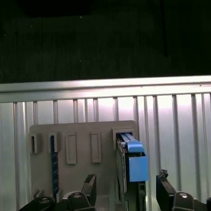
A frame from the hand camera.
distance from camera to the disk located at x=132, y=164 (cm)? Seen from the camera, the disk located at x=132, y=164 lies at a depth of 18.4 centimetres.
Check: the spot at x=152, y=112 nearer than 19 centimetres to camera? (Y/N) N
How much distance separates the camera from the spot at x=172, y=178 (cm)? In camera coordinates, the spot at x=172, y=178 has a depth of 33.7 centimetres.
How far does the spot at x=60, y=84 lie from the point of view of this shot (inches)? The z-distance from the camera to the spot at x=60, y=84 is 13.7 inches.
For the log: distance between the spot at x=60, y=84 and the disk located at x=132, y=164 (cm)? The disk located at x=132, y=164 lies at a distance from the spot at x=60, y=84 of about 22.8 centimetres.
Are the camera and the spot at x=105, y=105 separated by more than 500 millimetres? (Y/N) N
